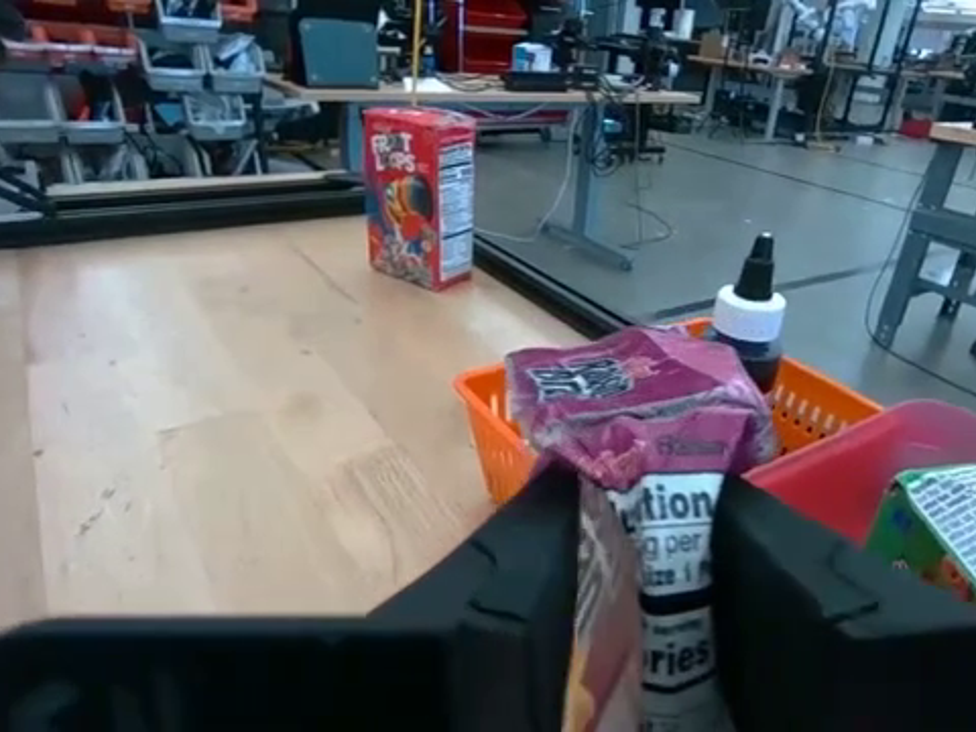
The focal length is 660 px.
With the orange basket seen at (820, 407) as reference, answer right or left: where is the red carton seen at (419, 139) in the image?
left
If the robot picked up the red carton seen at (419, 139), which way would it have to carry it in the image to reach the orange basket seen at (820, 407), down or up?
down
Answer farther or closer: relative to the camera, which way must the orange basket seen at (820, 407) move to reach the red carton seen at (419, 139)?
farther
